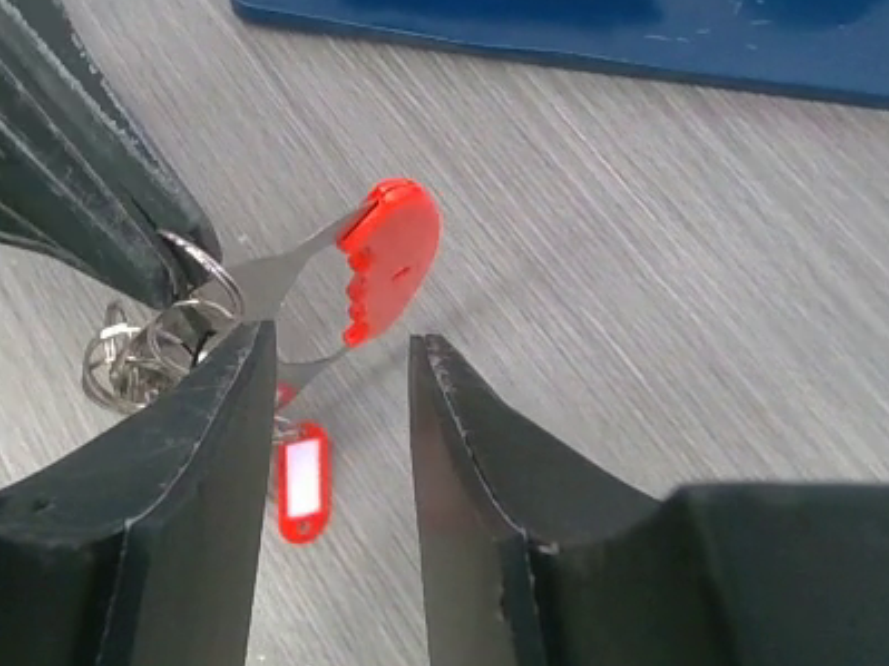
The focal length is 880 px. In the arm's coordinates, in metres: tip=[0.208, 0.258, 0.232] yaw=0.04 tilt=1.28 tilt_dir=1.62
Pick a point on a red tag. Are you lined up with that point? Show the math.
Red tag: at (299, 484)
Spot straight below the gripper: (361, 505)
Error right in the image ≈ -0.024 m
Error up in the image ≈ 0.006 m
Image right, in the arm's axes = (cos(yaw), sin(yaw)) = (cos(0.04), sin(0.04)) = (0.999, 0.040)
Image up, in the arm's axes = (-sin(yaw), cos(yaw)) = (-0.040, 0.999)
Move = error right * image right + error up * image up = -0.024 * (0.999, 0.040) + 0.006 * (-0.040, 0.999) = (-0.024, 0.005) m
New position = tip + move = (0.208, 0.258) + (-0.024, 0.005) = (0.184, 0.263) m
Length of the move = sqrt((-0.024)^2 + 0.005^2) = 0.025 m
Lined up (within 0.02 m)? 0.025 >= 0.02, so no
